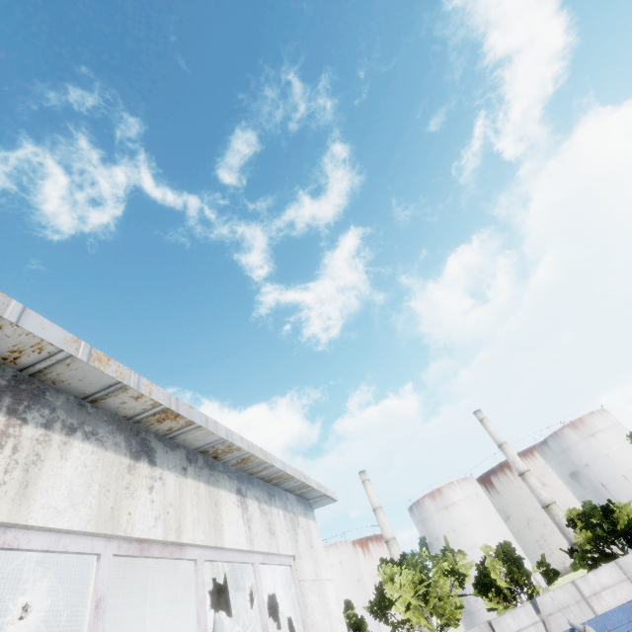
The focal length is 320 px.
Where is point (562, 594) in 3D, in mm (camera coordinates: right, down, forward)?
(16142, 18277, 20703)

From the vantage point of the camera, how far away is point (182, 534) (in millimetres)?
2979

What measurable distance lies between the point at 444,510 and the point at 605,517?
29.8m

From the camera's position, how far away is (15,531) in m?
1.90

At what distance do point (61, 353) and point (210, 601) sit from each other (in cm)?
623

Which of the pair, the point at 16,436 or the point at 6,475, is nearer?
the point at 6,475

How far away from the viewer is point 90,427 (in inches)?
104

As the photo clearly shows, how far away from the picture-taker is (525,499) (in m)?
76.1

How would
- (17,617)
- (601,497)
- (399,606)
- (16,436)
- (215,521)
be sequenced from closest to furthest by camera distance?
(16,436), (215,521), (17,617), (399,606), (601,497)

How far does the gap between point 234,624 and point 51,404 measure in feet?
18.8

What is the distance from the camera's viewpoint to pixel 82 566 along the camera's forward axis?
16.7 ft

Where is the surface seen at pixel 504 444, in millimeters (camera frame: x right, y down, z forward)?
(31310, 21448, 52594)

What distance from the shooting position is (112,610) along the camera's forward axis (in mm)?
6457

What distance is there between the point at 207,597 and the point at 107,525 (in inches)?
206

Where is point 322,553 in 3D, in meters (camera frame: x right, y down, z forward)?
(0.12, 4.31, 5.73)

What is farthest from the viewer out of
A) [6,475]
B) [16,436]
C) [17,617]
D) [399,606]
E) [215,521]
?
[399,606]

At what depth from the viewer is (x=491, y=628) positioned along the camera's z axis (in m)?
21.0

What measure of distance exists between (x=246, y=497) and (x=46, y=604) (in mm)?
6955

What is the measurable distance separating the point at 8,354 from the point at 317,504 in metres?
6.20

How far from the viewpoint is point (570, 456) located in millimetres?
49469

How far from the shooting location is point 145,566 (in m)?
6.75

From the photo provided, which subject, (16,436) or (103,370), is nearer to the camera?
(16,436)

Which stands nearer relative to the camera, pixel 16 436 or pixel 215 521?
pixel 16 436
